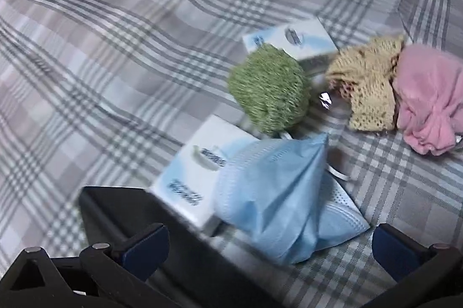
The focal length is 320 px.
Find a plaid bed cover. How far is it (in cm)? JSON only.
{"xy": [87, 73], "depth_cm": 28.3}
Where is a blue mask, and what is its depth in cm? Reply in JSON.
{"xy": [275, 191], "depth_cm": 17.3}
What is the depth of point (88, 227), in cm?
16.9
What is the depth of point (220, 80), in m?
0.277
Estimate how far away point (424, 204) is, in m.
0.210
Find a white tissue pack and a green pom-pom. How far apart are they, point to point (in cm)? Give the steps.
White tissue pack: pixel (186, 185), depth ≈ 20.0 cm
Green pom-pom: pixel (270, 87), depth ≈ 20.0 cm
Difference across the image ≈ 8.4 cm
Depth difference = 20.0 − 20.0 = 0.0 cm
Total distance = √(difference across the image² + depth difference²) = √(8.4² + 0.0²) = 8.4 cm
